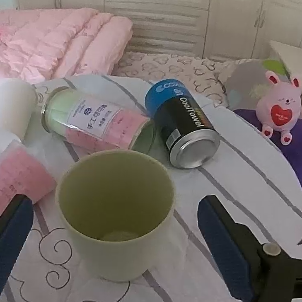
Does the spot at (221, 10) appear deeper in the image than the black-blue can at pixel (180, 126)? Answer yes or no. Yes.
Find the depth of the spot at (171, 62). Answer in a sentence. The depth is 141.1 centimetres.
How far away from the viewer does the spot at (276, 219) sit? Tell me briefly. 26.2 centimetres.
Give the depth of the spot at (90, 114) relative to the camera. Tell me briefly. Around 27.5 centimetres.
Work out how far the spot at (90, 114) is from the black-blue can at pixel (180, 126). Answer in a sentence. I get 10.1 centimetres.
Please tell me the depth of the spot at (294, 221) as seen from the camera. Tell me briefly. Depth: 26.0 centimetres.
Range to the spot at (49, 280)? Tell me briefly. About 19.9 centimetres.
Give me the depth of the spot at (122, 35). Answer in a sentence. I'd say 124.0 centimetres.
